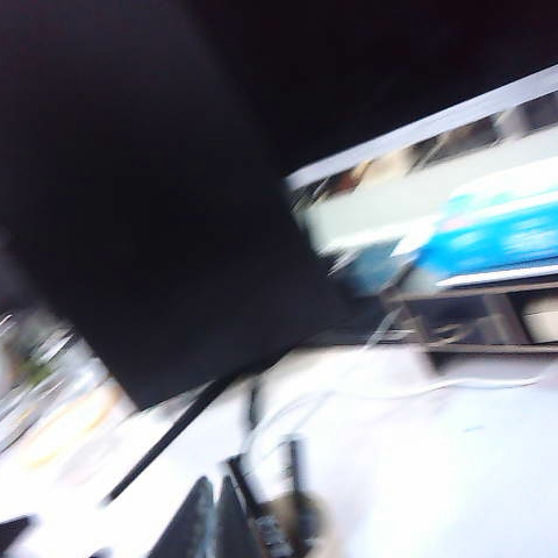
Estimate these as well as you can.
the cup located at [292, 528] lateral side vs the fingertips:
right
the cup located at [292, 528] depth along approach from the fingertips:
6.5 inches
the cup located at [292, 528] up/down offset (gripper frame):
down by 10.4 inches
